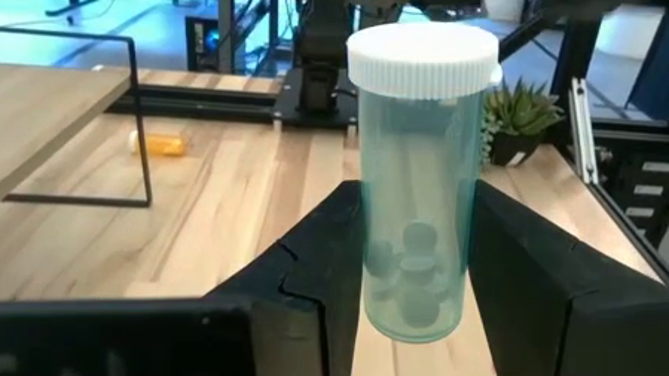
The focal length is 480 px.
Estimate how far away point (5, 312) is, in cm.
3.5
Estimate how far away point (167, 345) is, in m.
0.04
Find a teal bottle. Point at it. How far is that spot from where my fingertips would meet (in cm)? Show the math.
Where the fingertips would meet: pixel (410, 204), depth ≈ 11.0 cm
Teal bottle: pixel (419, 183), depth ≈ 9.0 cm
Ahead = object depth - fingertip depth = 9.0 - 11.0 = -2.0 cm
Right of the fingertips ≈ 0.0 cm
Down from the fingertips ≈ -0.7 cm
Total distance = √(ahead² + right² + down²) = √((-2.0)² + 0.0² + (-0.7)²) = 2.1 cm
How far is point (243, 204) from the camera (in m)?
0.53
